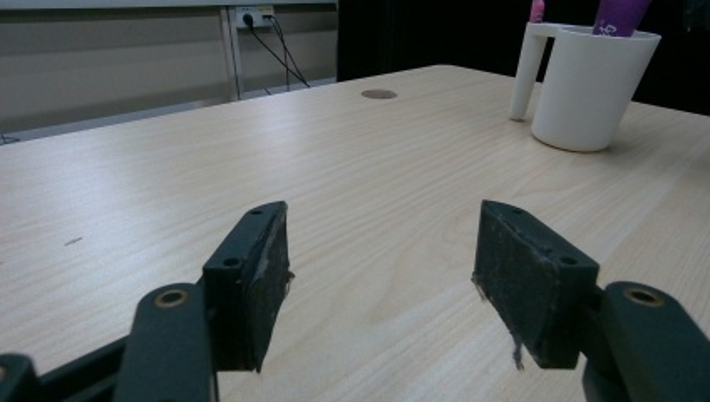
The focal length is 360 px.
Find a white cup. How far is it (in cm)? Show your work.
Pixel: (598, 62)
Opposite edges: (569, 150), (592, 35)
Size in pixels = sqrt((592 - 569)^2 + (150 - 35)^2) = 117 px
Real size ≈ 9.6 cm
Depth = focal length * real size / size in pixels = 360 * 9.6 / 117 = 29.5 cm
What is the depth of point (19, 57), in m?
1.114
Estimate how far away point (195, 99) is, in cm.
152.8
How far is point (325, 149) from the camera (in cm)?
32.3
